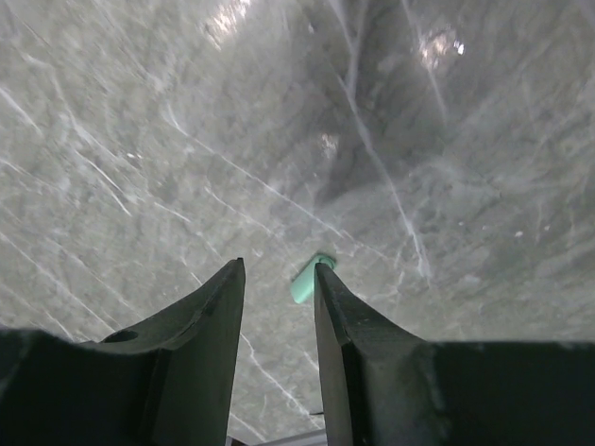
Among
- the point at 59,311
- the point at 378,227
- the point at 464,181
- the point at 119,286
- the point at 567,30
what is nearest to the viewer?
the point at 567,30

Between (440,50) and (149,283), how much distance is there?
0.205m

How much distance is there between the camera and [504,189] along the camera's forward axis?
15.4 cm

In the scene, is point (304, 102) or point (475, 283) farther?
point (475, 283)

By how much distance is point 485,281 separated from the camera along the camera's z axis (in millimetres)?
189

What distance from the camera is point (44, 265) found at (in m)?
0.242

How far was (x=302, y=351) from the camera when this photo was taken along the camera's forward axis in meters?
0.259

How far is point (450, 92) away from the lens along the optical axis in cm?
13.2

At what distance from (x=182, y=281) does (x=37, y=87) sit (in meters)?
0.125

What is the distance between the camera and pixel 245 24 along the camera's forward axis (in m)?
0.129

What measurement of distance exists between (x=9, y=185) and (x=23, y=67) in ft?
0.253

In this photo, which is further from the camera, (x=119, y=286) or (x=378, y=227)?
(x=119, y=286)

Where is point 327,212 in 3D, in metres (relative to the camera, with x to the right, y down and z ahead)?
(0.014, -0.005, 0.176)

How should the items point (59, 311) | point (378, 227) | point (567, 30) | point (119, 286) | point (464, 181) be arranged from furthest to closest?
point (59, 311) > point (119, 286) > point (378, 227) > point (464, 181) > point (567, 30)

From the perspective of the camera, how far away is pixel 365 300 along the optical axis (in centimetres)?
21.3

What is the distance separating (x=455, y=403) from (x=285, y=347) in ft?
0.791

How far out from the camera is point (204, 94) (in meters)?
0.148

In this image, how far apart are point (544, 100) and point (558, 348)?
0.127 m

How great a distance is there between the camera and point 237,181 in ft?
0.567

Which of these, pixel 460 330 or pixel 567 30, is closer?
pixel 567 30

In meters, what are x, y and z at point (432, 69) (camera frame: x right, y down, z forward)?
(0.047, -0.053, 0.128)

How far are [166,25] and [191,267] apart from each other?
13.1 cm

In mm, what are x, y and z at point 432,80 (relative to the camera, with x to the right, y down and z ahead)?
(48, -50, 131)
